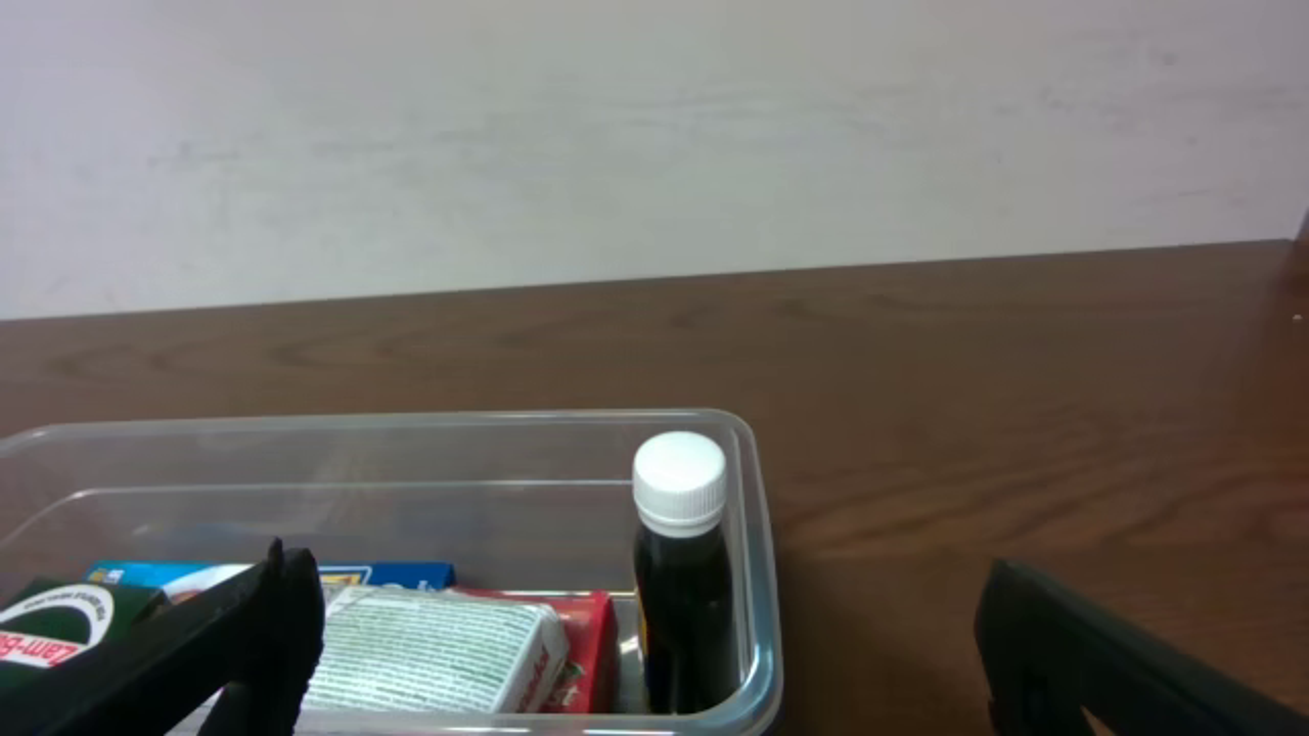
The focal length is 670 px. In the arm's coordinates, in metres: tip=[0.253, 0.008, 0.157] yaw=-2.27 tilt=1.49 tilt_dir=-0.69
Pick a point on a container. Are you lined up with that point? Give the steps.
Container: at (755, 534)
Where the gripper would land if it went straight down: below the image
Error right in the image ≈ 0.023 m
Error up in the image ≈ 0.078 m
Image right, in the arm's axes = (cos(yaw), sin(yaw)) = (cos(-2.27), sin(-2.27)) = (-0.644, -0.765)
Image up, in the arm's axes = (-sin(yaw), cos(yaw)) = (0.765, -0.644)
Move = error right * image right + error up * image up = 0.023 * (-0.644, -0.765) + 0.078 * (0.765, -0.644) = (0.045, -0.068) m
Goal = tip + move = (0.253, 0.008) + (0.045, -0.068) = (0.298, -0.060) m
Length of the move = sqrt(0.045^2 + (-0.068)^2) = 0.082 m
Lined up (within 0.02 m)? 0.082 >= 0.02, so no
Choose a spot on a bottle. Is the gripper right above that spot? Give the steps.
Bottle: at (682, 573)
Where the gripper would land if it went straight down: below the image
Error right in the image ≈ 0.000 m
Error up in the image ≈ 0.079 m
Image right, in the arm's axes = (cos(yaw), sin(yaw)) = (cos(-2.27), sin(-2.27)) = (-0.644, -0.765)
Image up, in the arm's axes = (-sin(yaw), cos(yaw)) = (0.765, -0.644)
Move = error right * image right + error up * image up = 0.000 * (-0.644, -0.765) + 0.079 * (0.765, -0.644) = (0.060, -0.051) m
Goal = tip + move = (0.253, 0.008) + (0.060, -0.051) = (0.313, -0.043) m
Length of the move = sqrt(0.060^2 + (-0.051)^2) = 0.079 m
Lined up (within 0.02 m)? 0.079 >= 0.02, so no
